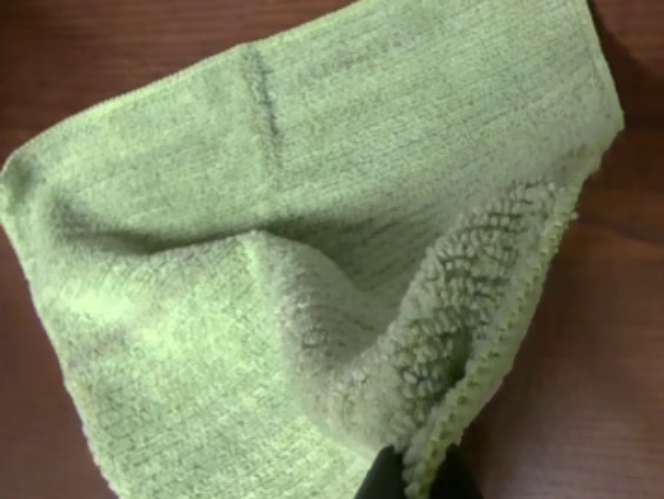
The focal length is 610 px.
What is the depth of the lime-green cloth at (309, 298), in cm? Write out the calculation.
True size ≈ 25.3 cm
Opposite edges: (76, 406), (596, 166)
Size in pixels = √((596 - 76)² + (406 - 166)²) = 573 px
Depth = focal length × true size / size in pixels = 610 × 25.3 / 573 = 26.9 cm
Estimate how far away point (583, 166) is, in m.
0.23
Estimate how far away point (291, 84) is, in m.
0.28
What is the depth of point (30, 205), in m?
0.30
